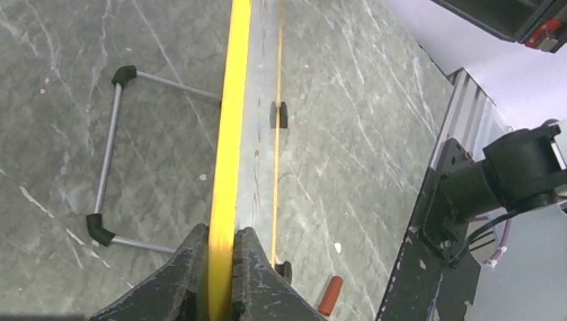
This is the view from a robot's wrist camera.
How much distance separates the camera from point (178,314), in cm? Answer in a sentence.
From the lens, point (178,314) is about 7.9 centimetres away.
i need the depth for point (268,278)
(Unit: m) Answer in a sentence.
The distance from the camera to point (268,278) is 0.098 metres.
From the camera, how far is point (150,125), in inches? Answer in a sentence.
In this image, the depth of point (150,125) is roughly 15.9 inches.
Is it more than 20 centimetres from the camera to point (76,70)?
yes
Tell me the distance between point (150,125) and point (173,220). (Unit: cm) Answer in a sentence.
In the real scene, point (150,125) and point (173,220) are separated by 8.3 centimetres, point to point.
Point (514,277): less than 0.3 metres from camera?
no
